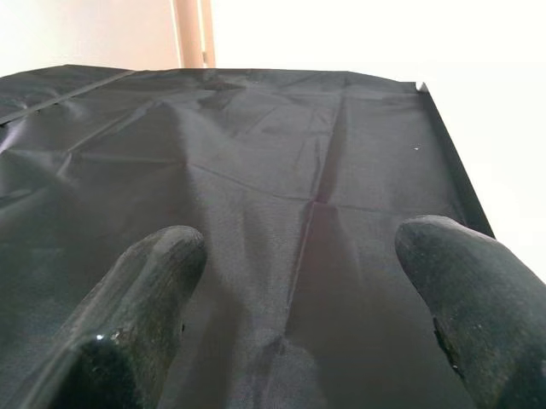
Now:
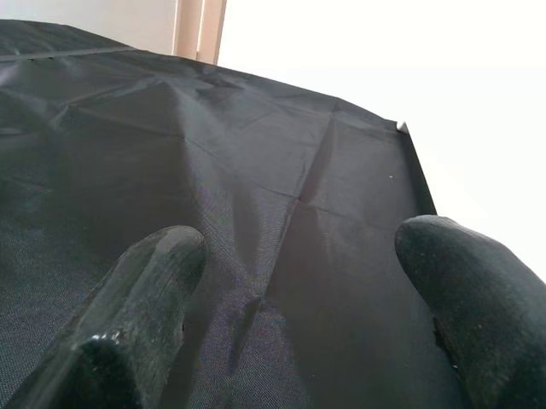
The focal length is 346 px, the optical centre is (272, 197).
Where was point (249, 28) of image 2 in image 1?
[240, 22]
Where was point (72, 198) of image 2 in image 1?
[78, 257]
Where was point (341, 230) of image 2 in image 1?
[366, 227]
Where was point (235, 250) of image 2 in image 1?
[250, 279]
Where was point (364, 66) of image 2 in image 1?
[368, 30]
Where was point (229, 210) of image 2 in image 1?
[241, 232]
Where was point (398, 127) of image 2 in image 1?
[418, 88]
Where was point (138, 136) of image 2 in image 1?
[141, 169]
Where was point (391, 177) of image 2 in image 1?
[416, 149]
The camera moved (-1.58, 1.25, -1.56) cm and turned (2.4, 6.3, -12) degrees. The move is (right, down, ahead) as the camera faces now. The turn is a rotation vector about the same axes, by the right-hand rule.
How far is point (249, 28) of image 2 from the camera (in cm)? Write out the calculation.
In image 1: (240, 22)
Lens distortion: small
Without the rotation = (240, 22) rotated by (-2.4, -6.3, 12) degrees = (238, 31)
Disparity in x = 238 - 249 = -11 px
Pixels from centre = 238 - 272 = -34 px
Depth = (focal length · move right - pixels from centre · move ahead) / disparity = (346 · (-1.58) - (-34) · (-1.56)) / (-11) = (-546.68 - 53.04) / (-11) = -599.72 / (-11) = 54.5 cm
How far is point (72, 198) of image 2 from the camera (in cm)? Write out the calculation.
In image 1: (78, 257)
Lens distortion: small
Without the rotation = (78, 257) rotated by (-2.4, -6.3, 12) degrees = (13, 228)
Disparity in x = 13 - 72 = -59 px
Pixels from centre = 13 - 272 = -259 px
Depth = (focal length · move right - pixels from centre · move ahead) / disparity = (346 · (-1.58) - (-259) · (-1.56)) / (-59) = (-546.68 - 404.04) / (-59) = -950.72 / (-59) = 16.1 cm
